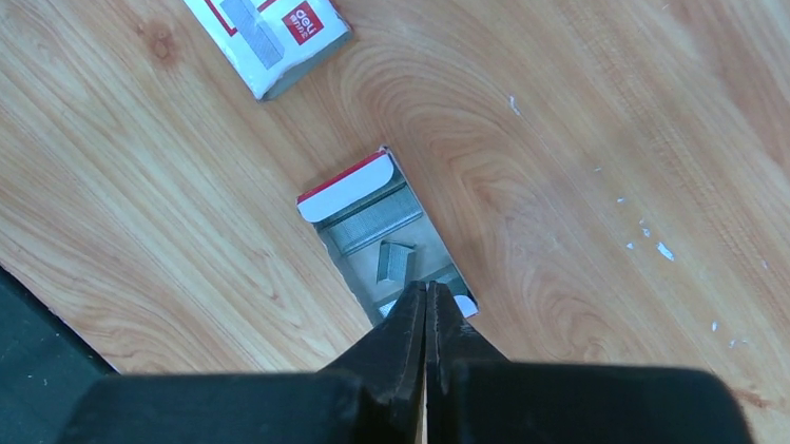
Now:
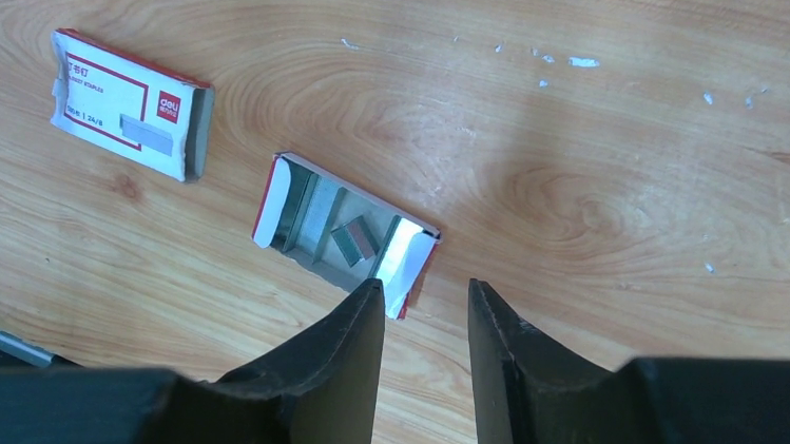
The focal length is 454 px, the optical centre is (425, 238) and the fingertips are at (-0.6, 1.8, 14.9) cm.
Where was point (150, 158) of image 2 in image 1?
[236, 51]
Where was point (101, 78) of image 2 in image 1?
out of view
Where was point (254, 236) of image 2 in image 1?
[300, 202]
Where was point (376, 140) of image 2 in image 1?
[475, 195]
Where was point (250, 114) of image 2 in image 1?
[373, 86]
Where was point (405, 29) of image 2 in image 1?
[567, 132]
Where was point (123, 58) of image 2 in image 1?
out of view
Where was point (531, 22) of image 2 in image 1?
[654, 200]
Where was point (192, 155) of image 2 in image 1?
[284, 80]
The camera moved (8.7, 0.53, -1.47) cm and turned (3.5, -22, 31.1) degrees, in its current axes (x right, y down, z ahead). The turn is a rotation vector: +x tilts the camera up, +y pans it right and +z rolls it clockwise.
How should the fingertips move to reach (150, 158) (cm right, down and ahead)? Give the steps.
Same point in image 1: (236, 51)
Lens distortion: small
Corrected for the turn = (236, 51) rotated by (-3.5, 22, -31.1) degrees = (362, 165)
Shift in x = 362 - 150 = 212 px
Pixels from centre = 362 - 425 = -63 px
Depth = (focal length × move right - pixels from centre × move ahead) / shift = (454 × 8.7 - (-63) × (-1.47)) / 212 = (3949.8 - 92.61) / 212 = 3857.19 / 212 = 18.2 cm
Right of the camera ≈ -11.2 cm
Down from the camera ≈ -3.2 cm
From the fingertips = (right, down, depth) - fingertips = (-11.2, -3.2, 18.2) - (-0.6, 1.8, 14.9) = (-10.6, -5.0, 3.3) cm
Is that point where the fingertips would close? no
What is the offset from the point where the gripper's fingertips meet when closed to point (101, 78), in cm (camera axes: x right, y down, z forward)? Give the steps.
Same point in image 1: out of view, so can't triangulate
Estimated depth ≈ 17.6 cm
Right of the camera ≈ -12.7 cm
Down from the camera ≈ -6.3 cm
From the fingertips = (right, down, depth) - fingertips = (-12.7, -6.3, 17.6) - (-0.6, 1.8, 14.9) = (-12.1, -8.1, 2.7) cm
Is that point where the fingertips would close? no
